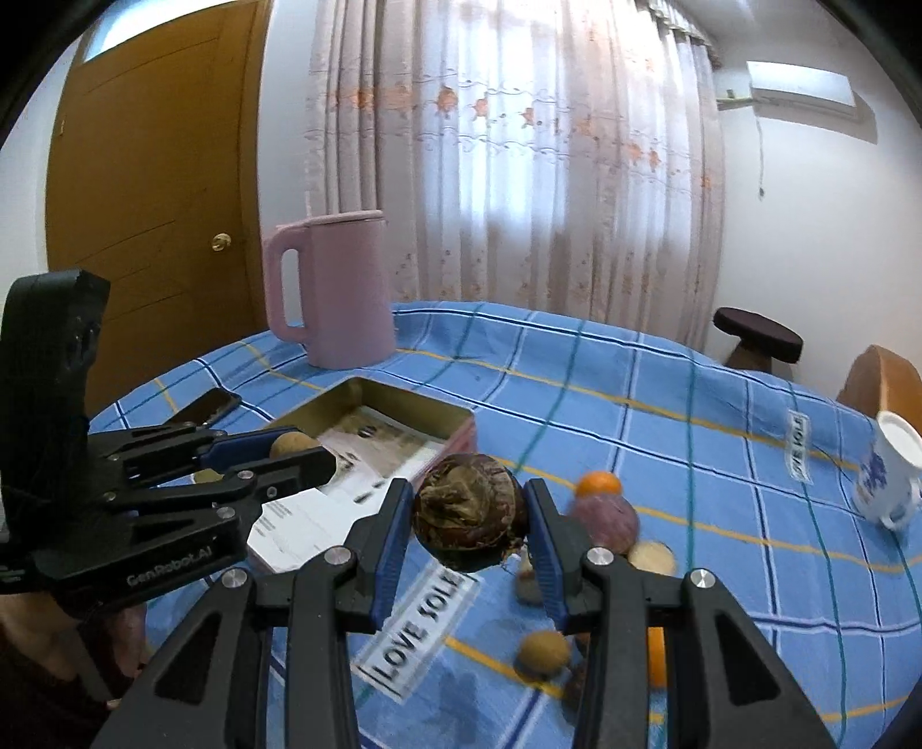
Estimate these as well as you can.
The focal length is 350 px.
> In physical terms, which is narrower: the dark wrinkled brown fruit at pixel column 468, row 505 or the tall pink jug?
The dark wrinkled brown fruit.
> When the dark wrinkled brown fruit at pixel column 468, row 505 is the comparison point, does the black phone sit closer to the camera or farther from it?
Farther.
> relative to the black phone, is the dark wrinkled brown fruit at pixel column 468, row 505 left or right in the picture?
Right.
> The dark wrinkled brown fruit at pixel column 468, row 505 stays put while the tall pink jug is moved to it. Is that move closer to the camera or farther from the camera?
Closer.
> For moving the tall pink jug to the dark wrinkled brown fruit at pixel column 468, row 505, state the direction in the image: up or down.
Down.
